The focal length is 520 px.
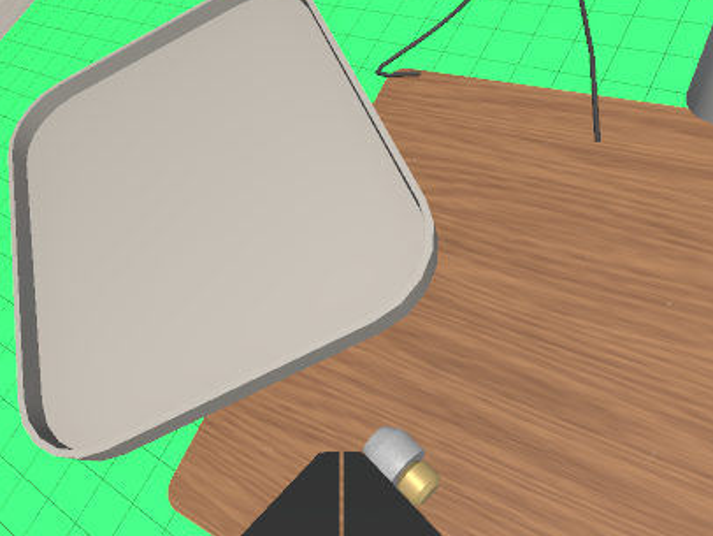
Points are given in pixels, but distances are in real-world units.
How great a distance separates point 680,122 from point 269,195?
9.32 inches

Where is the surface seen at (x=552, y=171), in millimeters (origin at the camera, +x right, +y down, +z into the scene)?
(108, -53, 292)

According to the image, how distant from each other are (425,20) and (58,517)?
387 mm

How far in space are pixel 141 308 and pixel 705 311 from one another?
0.306 m

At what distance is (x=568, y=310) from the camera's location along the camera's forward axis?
25.7 centimetres

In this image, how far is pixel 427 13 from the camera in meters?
0.375

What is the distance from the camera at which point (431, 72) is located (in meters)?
0.348

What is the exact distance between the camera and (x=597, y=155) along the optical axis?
0.289 meters

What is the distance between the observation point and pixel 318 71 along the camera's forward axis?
1.227ft

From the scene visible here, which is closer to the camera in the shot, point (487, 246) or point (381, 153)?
point (487, 246)

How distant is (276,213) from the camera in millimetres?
330

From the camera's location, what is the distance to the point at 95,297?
0.341m

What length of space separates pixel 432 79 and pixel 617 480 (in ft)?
0.831

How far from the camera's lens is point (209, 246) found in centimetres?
33.3

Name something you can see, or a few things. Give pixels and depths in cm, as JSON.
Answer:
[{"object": "plug", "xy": [403, 463], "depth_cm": 22.4}, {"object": "tray", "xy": [202, 222], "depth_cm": 34.4}]

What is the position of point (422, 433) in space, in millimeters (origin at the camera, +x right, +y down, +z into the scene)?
(32, 80, 251)

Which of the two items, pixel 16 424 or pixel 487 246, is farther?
pixel 16 424
